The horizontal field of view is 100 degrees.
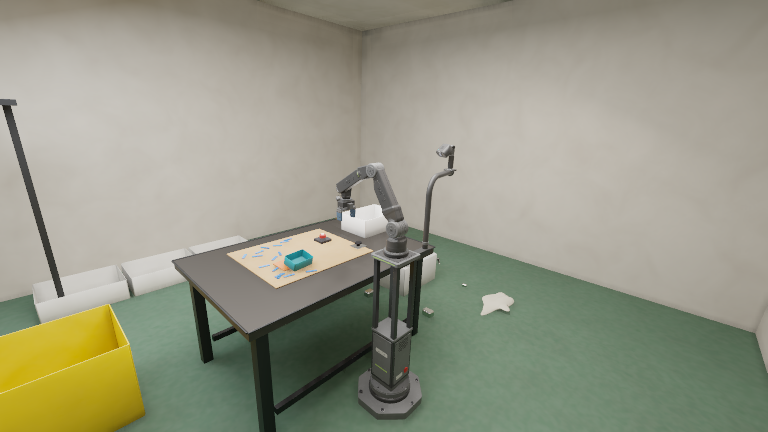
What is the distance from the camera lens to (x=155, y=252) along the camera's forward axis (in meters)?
3.493

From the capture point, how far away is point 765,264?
8.387 feet

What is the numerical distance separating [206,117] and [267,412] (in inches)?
124.27

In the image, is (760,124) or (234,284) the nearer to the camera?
(234,284)

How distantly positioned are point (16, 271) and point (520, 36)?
516.2 centimetres

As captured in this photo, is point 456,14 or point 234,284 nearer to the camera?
point 234,284

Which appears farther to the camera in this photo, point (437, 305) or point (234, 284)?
point (437, 305)

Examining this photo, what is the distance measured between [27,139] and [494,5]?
4503mm

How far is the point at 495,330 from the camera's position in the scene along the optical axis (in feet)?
8.488

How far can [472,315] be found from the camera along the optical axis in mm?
2775

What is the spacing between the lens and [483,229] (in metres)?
4.140

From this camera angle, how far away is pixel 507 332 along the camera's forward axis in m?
2.568

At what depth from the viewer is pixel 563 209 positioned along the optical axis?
3464 mm

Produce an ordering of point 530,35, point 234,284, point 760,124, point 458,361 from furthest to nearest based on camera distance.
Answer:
point 530,35, point 760,124, point 458,361, point 234,284

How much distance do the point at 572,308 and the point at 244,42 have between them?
172.07 inches

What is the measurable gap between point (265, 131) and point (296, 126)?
457 millimetres

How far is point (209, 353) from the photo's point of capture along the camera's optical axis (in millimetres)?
2149

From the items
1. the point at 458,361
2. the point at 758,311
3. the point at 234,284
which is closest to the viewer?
the point at 234,284

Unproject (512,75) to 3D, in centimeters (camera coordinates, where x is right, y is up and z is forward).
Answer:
(140.0, 153.1, 354.9)

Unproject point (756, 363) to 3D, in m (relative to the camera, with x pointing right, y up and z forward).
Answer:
(2.658, -1.053, 2.325)

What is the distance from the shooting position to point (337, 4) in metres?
3.722

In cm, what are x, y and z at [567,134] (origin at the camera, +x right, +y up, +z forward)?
(186.1, 82.7, 330.3)

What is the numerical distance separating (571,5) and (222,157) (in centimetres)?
393.8
